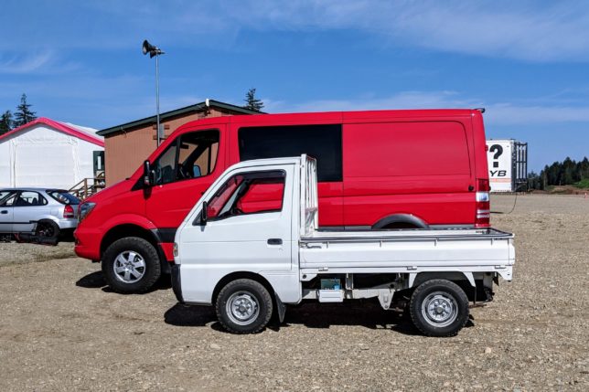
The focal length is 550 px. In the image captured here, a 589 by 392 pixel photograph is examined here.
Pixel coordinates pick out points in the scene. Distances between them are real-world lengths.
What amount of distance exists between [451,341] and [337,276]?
1.38 metres

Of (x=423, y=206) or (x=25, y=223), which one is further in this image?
(x=25, y=223)

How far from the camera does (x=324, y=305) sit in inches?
301

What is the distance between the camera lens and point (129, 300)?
816cm

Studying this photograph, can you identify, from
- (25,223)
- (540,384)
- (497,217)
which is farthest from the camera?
(497,217)

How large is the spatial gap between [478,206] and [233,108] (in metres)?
13.9

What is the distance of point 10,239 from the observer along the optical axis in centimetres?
1487

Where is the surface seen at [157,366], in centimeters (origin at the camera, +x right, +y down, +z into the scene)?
(-128, 160, 515)

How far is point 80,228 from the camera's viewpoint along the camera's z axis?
8.75 metres

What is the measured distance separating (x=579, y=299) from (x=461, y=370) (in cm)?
369

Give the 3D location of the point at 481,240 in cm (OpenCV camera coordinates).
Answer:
(201, 48, 591)

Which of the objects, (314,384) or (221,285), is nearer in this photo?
(314,384)

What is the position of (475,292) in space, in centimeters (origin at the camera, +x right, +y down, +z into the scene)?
(198, 106, 604)

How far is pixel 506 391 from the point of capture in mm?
4418

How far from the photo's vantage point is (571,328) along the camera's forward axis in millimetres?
6203

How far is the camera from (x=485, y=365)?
5.04 meters

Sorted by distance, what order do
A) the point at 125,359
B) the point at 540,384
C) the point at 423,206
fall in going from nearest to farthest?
1. the point at 540,384
2. the point at 125,359
3. the point at 423,206

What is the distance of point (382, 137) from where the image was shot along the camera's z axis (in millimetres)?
8070

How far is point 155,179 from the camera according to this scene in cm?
846

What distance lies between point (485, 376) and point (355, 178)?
152 inches

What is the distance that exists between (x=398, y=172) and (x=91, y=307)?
4.76 meters

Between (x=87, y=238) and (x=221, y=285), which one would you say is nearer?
(x=221, y=285)

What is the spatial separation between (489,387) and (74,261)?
9.53 meters
